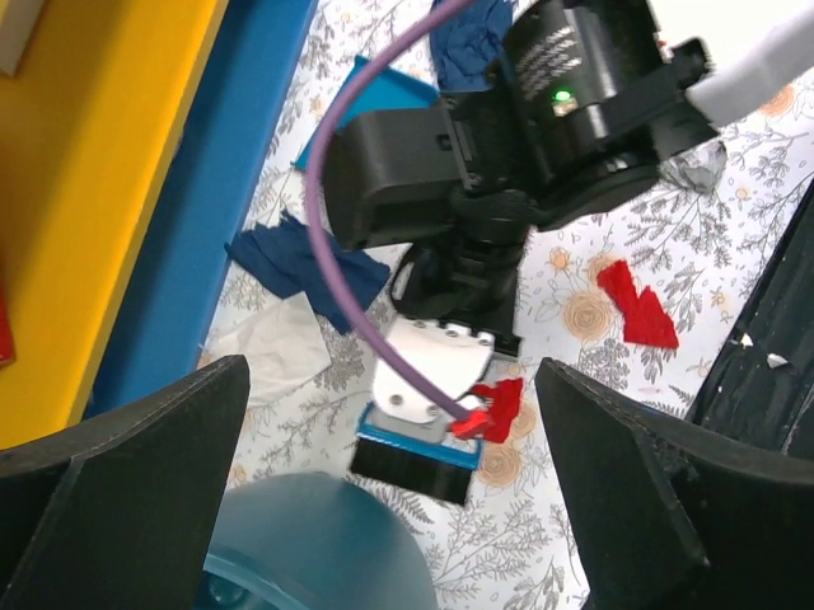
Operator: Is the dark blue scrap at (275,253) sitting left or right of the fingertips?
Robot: Left
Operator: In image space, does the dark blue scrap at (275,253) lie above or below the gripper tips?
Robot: Above
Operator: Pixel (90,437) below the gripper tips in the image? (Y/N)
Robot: Y
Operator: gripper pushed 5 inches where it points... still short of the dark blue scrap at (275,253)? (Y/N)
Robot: Y
